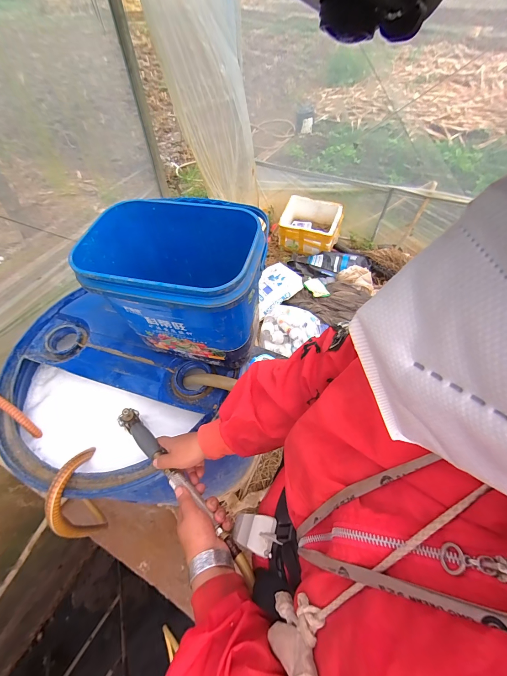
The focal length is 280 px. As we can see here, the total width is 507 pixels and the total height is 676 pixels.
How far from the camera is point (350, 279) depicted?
2.11 m

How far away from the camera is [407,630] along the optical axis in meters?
0.15

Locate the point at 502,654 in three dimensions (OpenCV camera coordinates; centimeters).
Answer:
(10.6, 13.5, 11.8)

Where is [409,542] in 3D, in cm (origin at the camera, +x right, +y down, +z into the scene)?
(9.7, 12.8, 17.3)

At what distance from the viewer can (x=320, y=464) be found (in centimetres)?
25.1

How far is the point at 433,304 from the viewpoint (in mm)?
65

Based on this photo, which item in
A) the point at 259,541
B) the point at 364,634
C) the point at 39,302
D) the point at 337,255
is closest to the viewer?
the point at 364,634

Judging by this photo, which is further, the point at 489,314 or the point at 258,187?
the point at 258,187

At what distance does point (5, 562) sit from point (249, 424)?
8.405 feet

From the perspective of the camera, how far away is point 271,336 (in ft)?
5.56

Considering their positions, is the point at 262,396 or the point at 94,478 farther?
the point at 94,478

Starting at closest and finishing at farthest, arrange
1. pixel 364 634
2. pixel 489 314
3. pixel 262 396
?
pixel 489 314
pixel 364 634
pixel 262 396

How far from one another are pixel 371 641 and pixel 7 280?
1.76 metres

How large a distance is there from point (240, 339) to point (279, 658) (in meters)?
0.40

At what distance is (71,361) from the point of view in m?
0.69

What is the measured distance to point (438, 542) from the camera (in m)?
0.16

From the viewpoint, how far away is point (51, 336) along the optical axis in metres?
0.73

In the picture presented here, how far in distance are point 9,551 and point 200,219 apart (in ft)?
8.40

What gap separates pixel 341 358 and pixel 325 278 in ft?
6.51

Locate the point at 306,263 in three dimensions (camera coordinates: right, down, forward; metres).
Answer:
(0.440, -0.614, 2.295)

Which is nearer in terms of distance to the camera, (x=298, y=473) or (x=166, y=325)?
(x=298, y=473)

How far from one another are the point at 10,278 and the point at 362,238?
8.693 feet

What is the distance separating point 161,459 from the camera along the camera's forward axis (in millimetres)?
470
